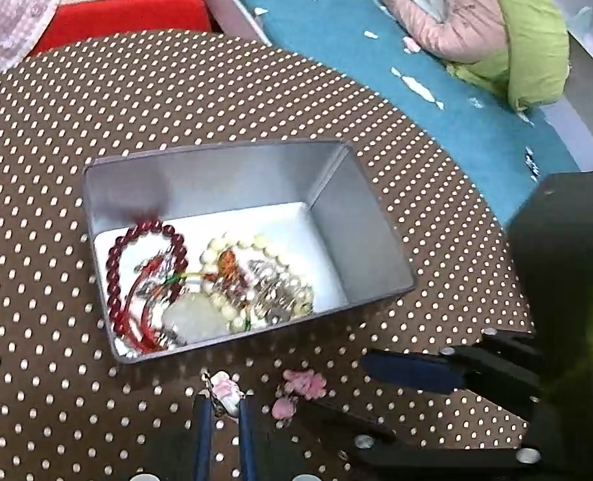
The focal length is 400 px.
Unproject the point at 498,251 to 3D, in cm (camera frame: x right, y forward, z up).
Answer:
(18.3, 32.6, -0.3)

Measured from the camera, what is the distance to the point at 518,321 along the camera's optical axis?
0.297 meters

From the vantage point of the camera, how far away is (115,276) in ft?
0.632

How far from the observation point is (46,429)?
14.7cm

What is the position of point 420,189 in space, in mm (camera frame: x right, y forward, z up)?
(104, 322, 45)

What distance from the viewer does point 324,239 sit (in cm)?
25.6

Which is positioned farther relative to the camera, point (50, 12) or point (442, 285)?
point (50, 12)

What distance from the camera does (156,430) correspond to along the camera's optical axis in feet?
0.549

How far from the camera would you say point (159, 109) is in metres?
0.269

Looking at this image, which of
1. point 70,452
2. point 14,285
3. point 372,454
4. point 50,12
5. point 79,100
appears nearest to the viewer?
point 372,454

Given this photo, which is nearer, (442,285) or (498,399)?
(498,399)

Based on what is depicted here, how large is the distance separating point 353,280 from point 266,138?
12.5 centimetres

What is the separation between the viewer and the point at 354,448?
4.88 inches

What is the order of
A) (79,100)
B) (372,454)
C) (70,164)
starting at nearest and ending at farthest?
(372,454), (70,164), (79,100)

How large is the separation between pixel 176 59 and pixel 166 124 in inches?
3.31

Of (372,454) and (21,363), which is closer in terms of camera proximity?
(372,454)

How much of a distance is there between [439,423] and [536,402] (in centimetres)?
11.9

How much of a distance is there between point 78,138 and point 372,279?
0.679 ft

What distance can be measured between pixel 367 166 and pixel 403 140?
0.217 feet

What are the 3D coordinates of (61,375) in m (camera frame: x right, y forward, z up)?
(-0.115, 0.162, -0.064)

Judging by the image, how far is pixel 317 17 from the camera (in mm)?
993

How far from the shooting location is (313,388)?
0.672ft

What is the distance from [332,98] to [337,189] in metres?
0.150
